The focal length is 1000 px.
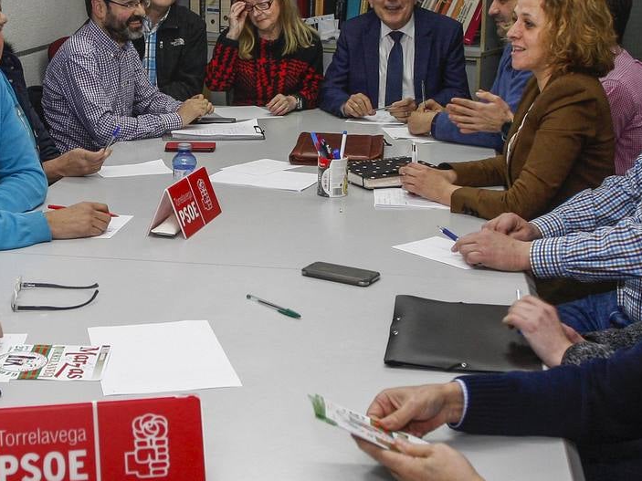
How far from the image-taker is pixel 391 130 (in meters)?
4.16

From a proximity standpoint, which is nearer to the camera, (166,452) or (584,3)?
(166,452)

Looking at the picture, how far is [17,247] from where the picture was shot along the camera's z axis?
2446mm

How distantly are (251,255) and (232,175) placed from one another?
0.89 metres

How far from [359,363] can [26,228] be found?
1.07m

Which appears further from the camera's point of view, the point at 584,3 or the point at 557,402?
the point at 584,3

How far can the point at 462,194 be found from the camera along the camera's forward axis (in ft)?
9.33

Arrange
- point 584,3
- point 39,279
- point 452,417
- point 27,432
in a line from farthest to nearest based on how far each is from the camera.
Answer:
point 584,3
point 39,279
point 452,417
point 27,432

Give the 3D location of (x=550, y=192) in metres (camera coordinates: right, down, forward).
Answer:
(0.64, -0.13, 2.82)

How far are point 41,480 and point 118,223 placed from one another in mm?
1445

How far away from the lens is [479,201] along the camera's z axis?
281 centimetres

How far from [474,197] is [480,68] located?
2.86 m

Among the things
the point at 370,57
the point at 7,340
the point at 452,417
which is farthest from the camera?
the point at 370,57

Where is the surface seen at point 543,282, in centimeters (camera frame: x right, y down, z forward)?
(64, 12, 291)

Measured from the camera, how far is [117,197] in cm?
299

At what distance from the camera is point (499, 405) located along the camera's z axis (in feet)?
4.97

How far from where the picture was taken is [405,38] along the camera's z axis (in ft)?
15.3

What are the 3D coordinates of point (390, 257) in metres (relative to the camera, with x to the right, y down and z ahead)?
(0.17, 0.04, 2.41)

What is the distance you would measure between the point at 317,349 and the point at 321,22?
411cm

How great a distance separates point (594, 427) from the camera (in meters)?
1.52

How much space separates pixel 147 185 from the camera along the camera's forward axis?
3.14m

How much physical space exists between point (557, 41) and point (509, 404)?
158 cm

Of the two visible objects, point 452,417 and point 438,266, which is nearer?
point 452,417
